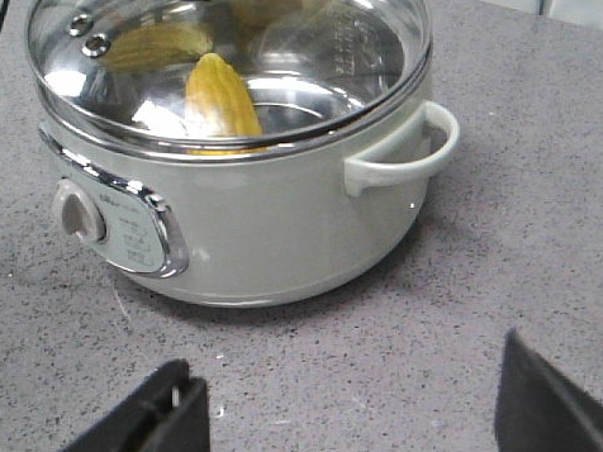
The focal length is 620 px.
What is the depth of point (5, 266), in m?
0.439
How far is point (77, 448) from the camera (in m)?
0.083
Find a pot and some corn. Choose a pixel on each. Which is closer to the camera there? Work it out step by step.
Pot: pixel (215, 215), depth ≈ 32.3 cm
Corn: pixel (221, 110), depth ≈ 40.3 cm
Comparison: 32.3 < 40.3
Answer: pot
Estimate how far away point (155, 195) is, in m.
0.318
